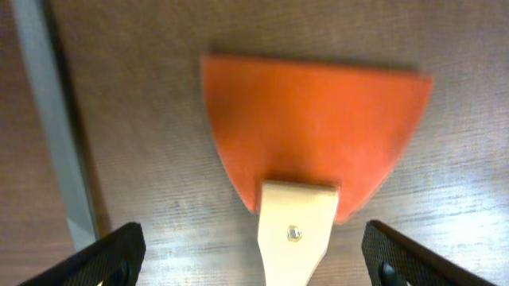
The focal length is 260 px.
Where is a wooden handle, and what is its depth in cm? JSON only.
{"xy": [299, 206], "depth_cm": 12.0}
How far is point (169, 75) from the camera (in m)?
0.124
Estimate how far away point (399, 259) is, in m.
0.073
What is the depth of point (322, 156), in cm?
12.2
